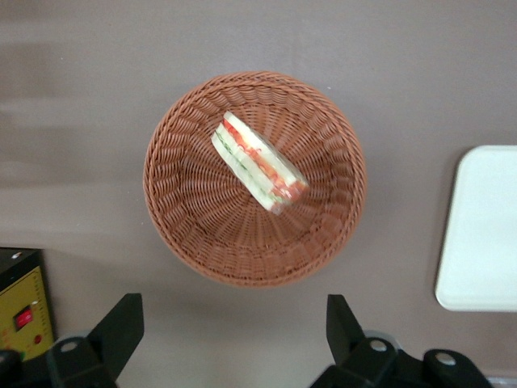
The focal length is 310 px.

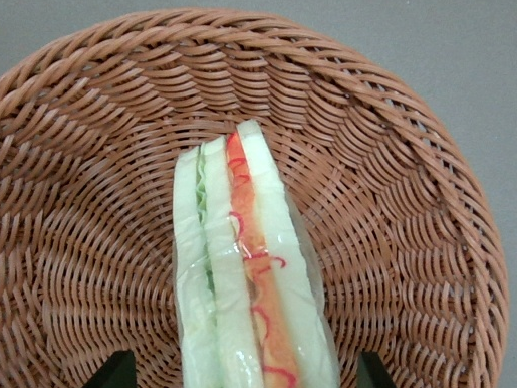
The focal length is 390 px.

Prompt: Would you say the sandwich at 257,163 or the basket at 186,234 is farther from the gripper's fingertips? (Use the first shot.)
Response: The basket.

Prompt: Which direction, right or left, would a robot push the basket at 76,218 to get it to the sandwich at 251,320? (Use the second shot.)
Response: Right.

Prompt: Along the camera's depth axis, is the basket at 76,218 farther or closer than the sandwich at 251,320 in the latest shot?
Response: Farther.

